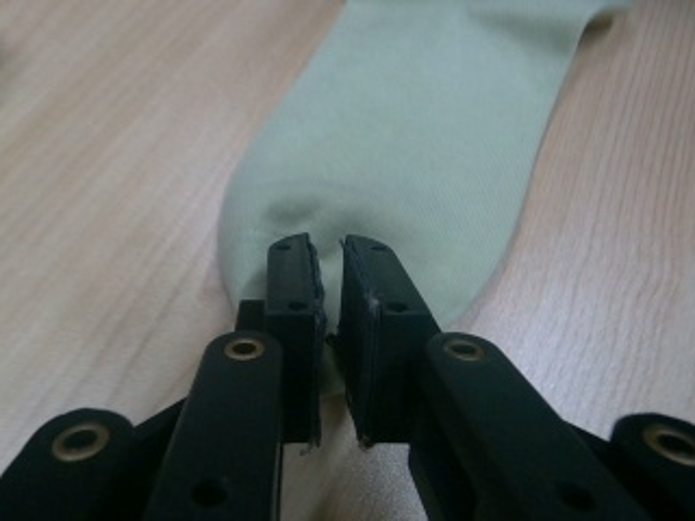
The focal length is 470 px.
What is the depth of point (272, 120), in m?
0.143
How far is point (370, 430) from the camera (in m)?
0.078
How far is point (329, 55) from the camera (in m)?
0.156
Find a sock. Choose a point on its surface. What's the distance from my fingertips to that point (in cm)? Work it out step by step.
Where the fingertips would meet: pixel (322, 292), depth: about 11.4 cm
Sock: pixel (389, 157), depth: about 13.2 cm
Forward = object depth - fingertip depth = 13.2 - 11.4 = 1.8 cm
Right of the fingertips: about 2.1 cm
Down from the fingertips: about -3.7 cm
Straight-line distance = sqrt(forward^2 + right^2 + down^2) = sqrt(1.8^2 + 2.1^2 + (-3.7)^2) = 4.6 cm
